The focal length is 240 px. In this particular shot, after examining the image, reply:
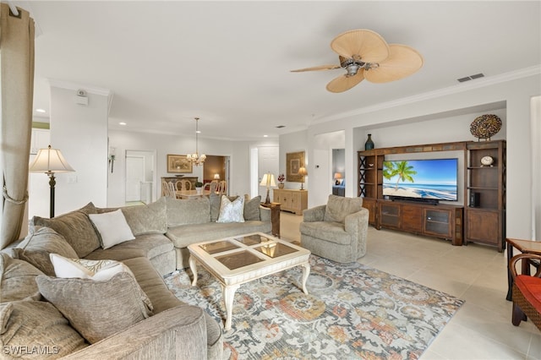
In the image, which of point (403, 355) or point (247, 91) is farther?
point (247, 91)

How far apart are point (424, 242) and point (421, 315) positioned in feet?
8.32

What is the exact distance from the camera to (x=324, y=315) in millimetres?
2039

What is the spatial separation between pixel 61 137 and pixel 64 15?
211 centimetres

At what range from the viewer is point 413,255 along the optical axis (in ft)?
11.5

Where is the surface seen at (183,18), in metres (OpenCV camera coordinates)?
(-0.75, -1.41, 2.06)

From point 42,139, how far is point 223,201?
4.48 metres

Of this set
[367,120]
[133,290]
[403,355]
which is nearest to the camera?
[133,290]

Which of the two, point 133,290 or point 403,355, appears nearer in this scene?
point 133,290

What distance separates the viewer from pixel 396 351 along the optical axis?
165 centimetres

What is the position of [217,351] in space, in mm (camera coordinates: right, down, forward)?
(-263, 856, 1182)

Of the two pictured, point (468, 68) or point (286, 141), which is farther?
point (286, 141)

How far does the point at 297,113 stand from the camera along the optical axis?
17.3 feet

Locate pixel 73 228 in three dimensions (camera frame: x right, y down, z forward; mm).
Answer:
(-1860, 460, 2246)

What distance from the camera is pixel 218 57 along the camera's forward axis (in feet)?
9.02

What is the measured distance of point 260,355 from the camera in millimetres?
1599

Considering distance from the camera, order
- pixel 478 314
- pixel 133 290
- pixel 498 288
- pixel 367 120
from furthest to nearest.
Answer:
pixel 367 120 → pixel 498 288 → pixel 478 314 → pixel 133 290

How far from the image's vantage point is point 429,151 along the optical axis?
4.43m

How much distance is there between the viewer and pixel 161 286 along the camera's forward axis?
170cm

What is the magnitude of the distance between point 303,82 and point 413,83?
163cm

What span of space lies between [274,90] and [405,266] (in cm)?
315

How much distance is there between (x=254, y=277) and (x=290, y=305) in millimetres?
477

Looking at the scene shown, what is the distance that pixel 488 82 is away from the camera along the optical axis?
337cm
